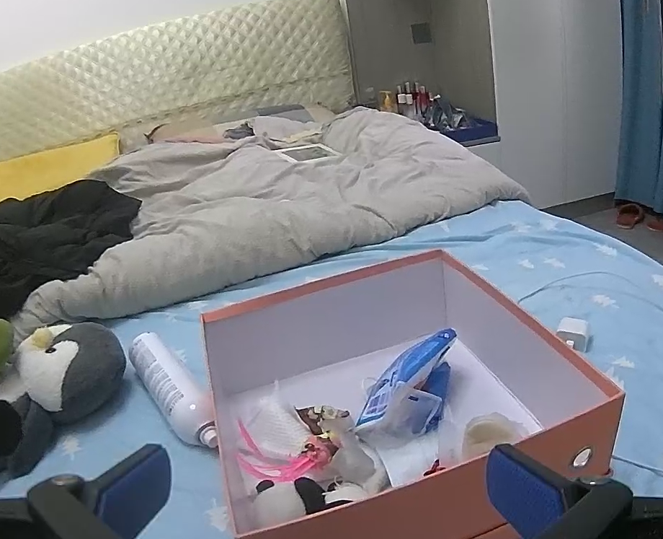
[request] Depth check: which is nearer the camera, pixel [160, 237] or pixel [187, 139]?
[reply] pixel [160, 237]
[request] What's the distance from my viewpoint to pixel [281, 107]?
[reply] 6.5 feet
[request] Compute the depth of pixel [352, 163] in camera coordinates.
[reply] 4.0 feet
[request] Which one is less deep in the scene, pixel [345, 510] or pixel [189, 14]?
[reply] pixel [345, 510]
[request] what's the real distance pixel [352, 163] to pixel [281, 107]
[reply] 2.9 feet
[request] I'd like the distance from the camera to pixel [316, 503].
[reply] 1.3 feet
